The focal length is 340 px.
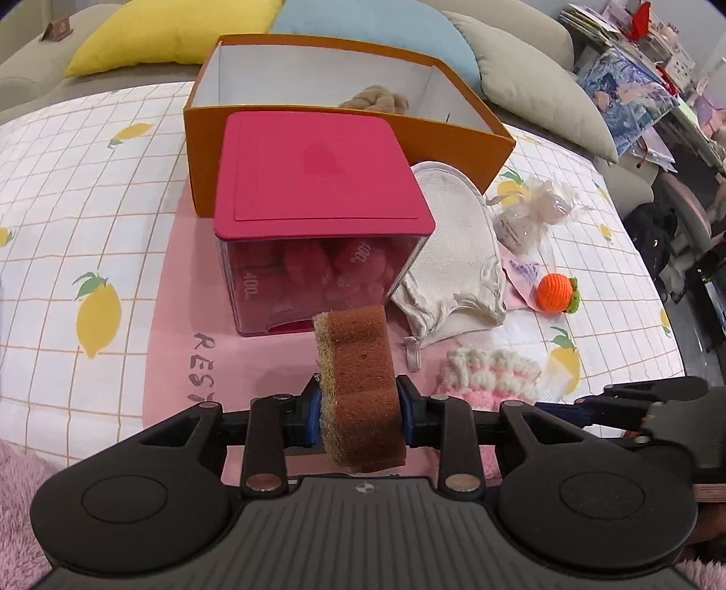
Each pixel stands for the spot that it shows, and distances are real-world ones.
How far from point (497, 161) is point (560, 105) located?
463 millimetres

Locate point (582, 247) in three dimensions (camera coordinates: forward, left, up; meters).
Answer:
(0.411, -0.313, 0.082)

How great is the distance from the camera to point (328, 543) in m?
0.04

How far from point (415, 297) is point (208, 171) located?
191mm

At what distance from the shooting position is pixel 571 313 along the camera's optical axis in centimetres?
30.5

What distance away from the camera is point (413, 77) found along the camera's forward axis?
14.95 inches

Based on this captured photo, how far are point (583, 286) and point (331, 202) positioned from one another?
36.0 cm

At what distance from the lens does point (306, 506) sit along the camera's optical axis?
0.05 meters

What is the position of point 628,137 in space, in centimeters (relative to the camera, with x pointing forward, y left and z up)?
(63.8, -72.6, 45.9)

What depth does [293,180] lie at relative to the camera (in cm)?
16.8

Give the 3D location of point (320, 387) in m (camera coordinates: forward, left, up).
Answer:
(0.125, 0.017, -0.031)

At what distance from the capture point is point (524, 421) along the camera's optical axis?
0.272ft

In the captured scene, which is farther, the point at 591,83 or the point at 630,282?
the point at 591,83

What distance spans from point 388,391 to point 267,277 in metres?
0.10

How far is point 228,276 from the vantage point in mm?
178

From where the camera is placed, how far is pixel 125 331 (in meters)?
0.21

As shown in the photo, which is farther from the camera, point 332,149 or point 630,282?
point 630,282

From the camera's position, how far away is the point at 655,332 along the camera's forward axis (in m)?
0.38

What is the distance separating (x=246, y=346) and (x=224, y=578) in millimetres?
210

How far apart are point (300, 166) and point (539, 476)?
0.580ft

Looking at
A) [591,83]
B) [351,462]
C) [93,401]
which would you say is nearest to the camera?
[351,462]

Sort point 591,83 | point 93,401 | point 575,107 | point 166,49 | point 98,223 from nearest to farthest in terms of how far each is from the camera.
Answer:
point 93,401 < point 98,223 < point 166,49 < point 575,107 < point 591,83

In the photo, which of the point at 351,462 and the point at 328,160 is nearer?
the point at 351,462
